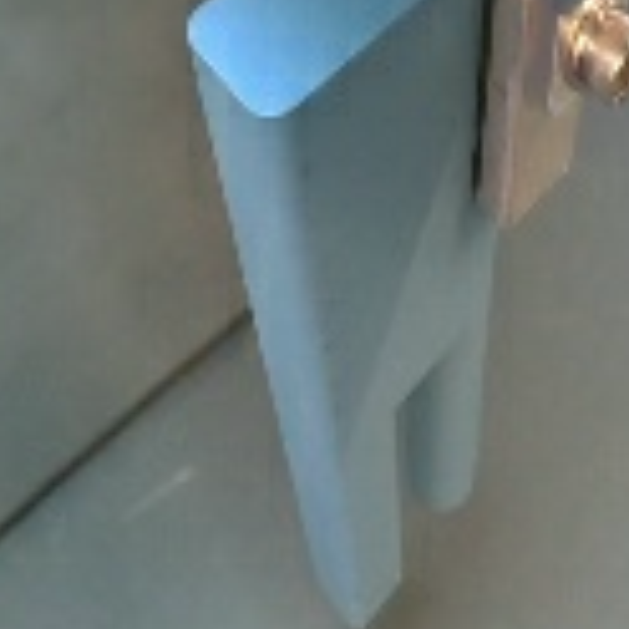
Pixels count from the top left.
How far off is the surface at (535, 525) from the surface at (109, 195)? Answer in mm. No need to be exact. 186
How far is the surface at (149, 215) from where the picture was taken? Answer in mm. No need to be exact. 319
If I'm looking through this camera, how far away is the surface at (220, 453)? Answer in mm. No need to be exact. 319
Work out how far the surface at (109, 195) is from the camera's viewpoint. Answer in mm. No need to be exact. 312
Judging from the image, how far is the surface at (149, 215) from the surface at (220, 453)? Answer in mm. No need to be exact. 75
